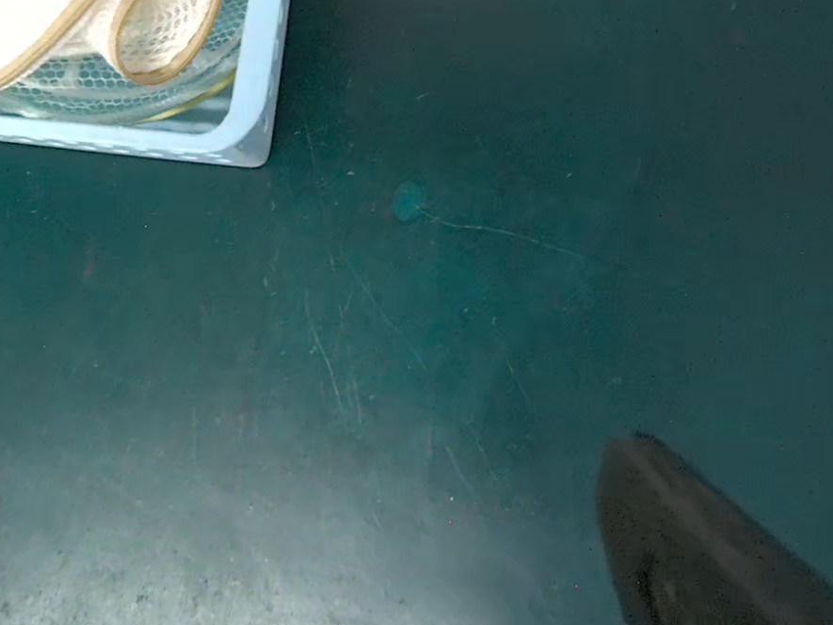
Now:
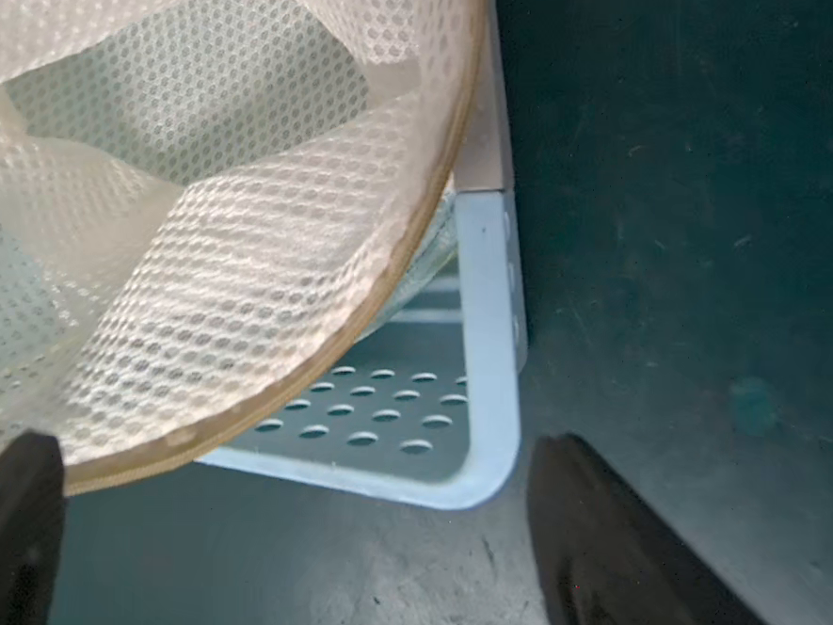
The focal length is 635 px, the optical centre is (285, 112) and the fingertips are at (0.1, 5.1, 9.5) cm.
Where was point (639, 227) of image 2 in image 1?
[361, 80]
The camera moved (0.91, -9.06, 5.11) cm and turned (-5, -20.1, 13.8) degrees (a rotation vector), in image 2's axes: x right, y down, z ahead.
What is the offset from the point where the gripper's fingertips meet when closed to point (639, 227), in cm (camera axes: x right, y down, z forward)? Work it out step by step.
Same point in image 1: (361, 80)
Lens distortion: small
Corrected for the turn = (361, 80) rotated by (5, 20.1, -13.8) degrees = (588, -31)
Disparity in y = -31 − 227 = -258 px
Pixels from centre = -31 − 112 = -143 px
Depth = (focal length × move down − pixels from centre × move ahead) / disparity = (635 × (-9.06) − (-143) × 5.11) / (-258) = (-5753.1 − (-730.73)) / (-258) = -5022.37 / (-258) = 19.5 cm
Right of the camera ≈ 10.8 cm
Down from the camera ≈ 3.3 cm
From the fingertips = (right, down, depth) − fingertips = (10.8, 3.3, 19.5) − (0.1, 5.1, 9.5) = (10.7, -1.8, 10.0) cm
Between the fingers? no
